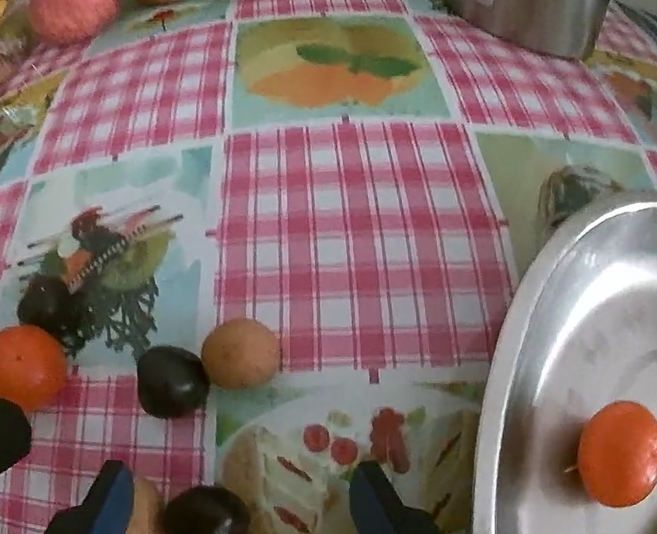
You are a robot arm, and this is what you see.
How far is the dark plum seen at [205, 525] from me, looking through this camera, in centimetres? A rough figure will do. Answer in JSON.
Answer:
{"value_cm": 11}
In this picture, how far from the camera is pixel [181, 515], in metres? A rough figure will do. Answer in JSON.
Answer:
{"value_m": 0.11}
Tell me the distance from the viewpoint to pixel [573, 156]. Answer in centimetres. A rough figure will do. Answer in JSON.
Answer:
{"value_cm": 20}
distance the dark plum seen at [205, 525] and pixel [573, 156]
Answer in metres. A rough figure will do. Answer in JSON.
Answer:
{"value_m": 0.24}
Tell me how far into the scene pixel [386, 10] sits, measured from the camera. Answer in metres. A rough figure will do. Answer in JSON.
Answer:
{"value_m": 0.27}
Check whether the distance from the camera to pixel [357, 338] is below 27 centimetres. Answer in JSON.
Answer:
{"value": true}
